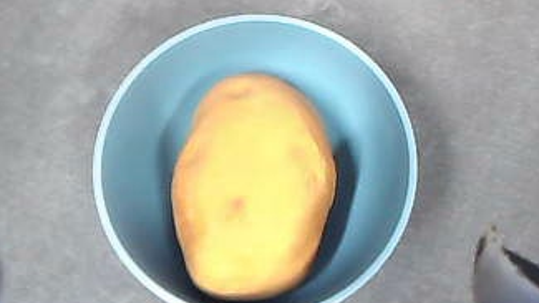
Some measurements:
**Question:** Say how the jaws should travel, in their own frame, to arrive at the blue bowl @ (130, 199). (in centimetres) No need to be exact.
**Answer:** 4 centimeters to the left, 7 centimeters down and 15 centimeters forward

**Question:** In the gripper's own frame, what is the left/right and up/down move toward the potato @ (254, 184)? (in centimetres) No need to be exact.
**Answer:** 1 centimeter to the right and 5 centimeters down

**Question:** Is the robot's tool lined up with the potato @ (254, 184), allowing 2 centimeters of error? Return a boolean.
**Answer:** false

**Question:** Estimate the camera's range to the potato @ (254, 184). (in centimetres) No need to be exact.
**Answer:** roughly 27 centimeters

